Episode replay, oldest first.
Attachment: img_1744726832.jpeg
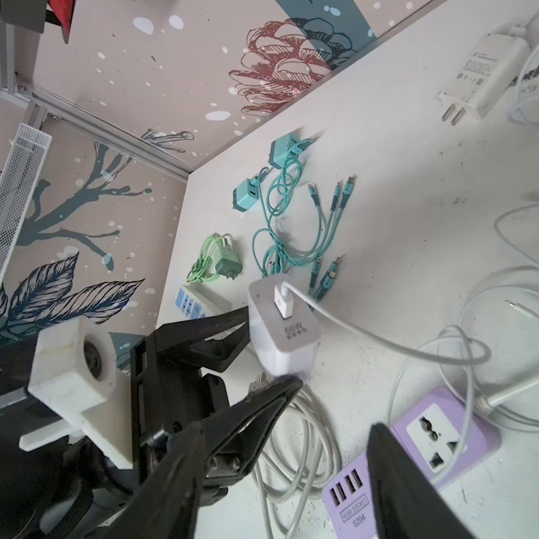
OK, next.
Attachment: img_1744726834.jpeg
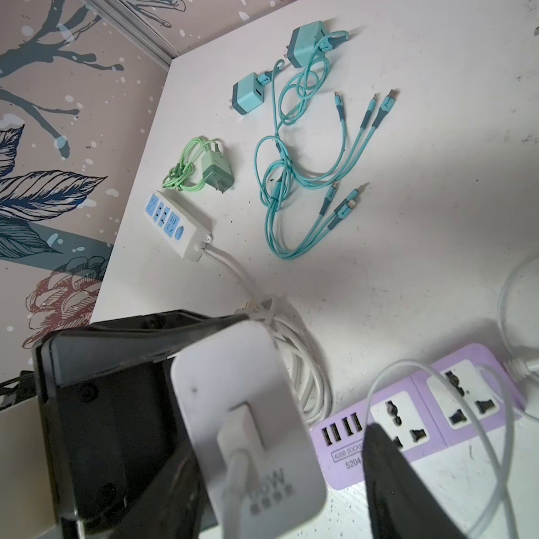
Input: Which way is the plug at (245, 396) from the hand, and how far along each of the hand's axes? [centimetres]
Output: 1.0 cm to the left / 2.2 cm up / 0.4 cm back.
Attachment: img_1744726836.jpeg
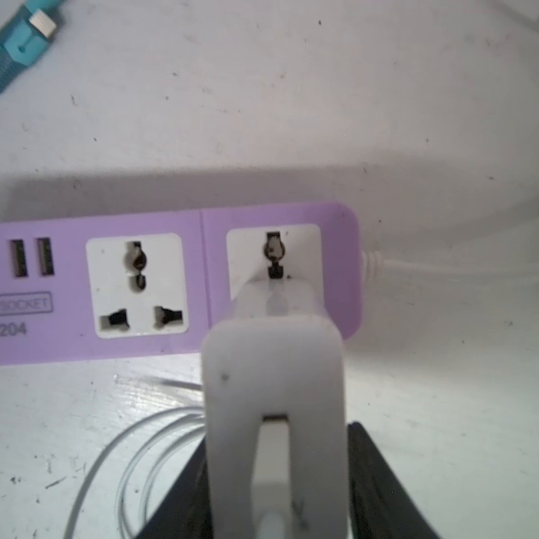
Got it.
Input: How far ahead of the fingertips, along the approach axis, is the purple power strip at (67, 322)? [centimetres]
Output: 2.8 cm.
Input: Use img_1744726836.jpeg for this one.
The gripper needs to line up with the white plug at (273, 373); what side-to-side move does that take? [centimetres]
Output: 0.2 cm to the left.
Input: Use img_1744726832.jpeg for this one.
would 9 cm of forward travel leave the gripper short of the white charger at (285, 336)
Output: No.
